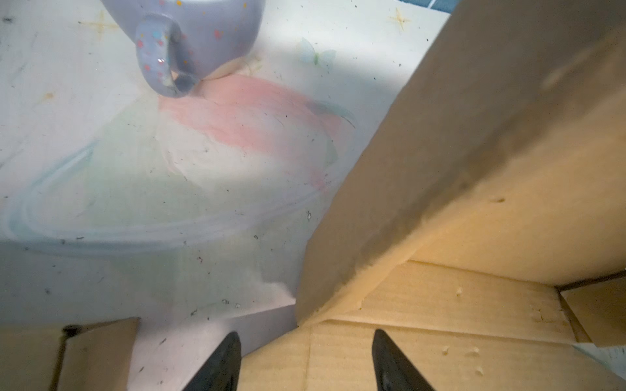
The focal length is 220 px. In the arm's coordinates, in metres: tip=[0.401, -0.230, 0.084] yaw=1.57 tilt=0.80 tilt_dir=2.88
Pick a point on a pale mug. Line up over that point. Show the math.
Pale mug: at (190, 36)
Going straight down, the gripper lands at: (277, 318)
Error right in the image ≈ -0.068 m
Error up in the image ≈ 0.162 m
Image right, in the arm's axes = (cos(yaw), sin(yaw)) = (cos(1.57), sin(1.57)) = (0.001, 1.000)
Image up, in the arm's axes = (-sin(yaw), cos(yaw)) = (-1.000, 0.001)
Move = error right * image right + error up * image up = -0.068 * (0.001, 1.000) + 0.162 * (-1.000, 0.001) = (-0.162, -0.068) m
New position = tip + move = (0.401, -0.230) + (-0.162, -0.068) = (0.239, -0.298) m
Distance to move = sqrt((-0.162)^2 + (-0.068)^2) = 0.176 m
Lined up to begin with (within 0.02 m)? 0.176 >= 0.02, so no
